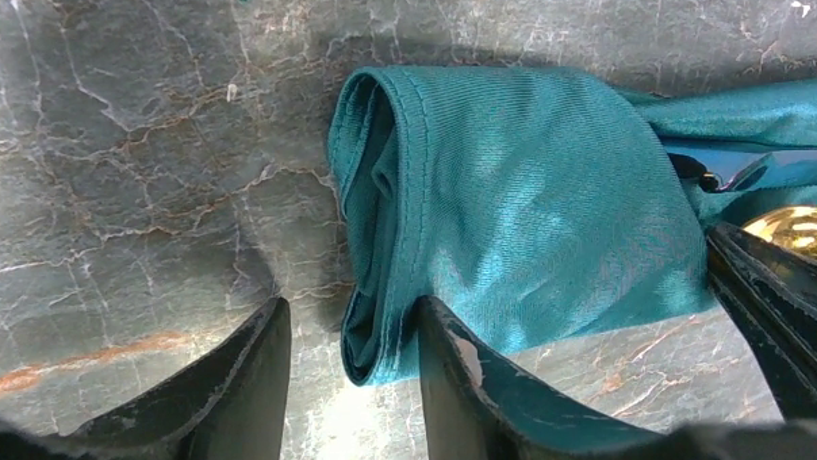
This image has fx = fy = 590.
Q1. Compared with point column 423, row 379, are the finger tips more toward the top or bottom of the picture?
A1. top

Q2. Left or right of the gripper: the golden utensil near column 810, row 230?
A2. right

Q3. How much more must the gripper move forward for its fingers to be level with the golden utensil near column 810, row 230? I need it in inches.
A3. 2 in

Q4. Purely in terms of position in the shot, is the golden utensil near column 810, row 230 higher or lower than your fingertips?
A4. higher

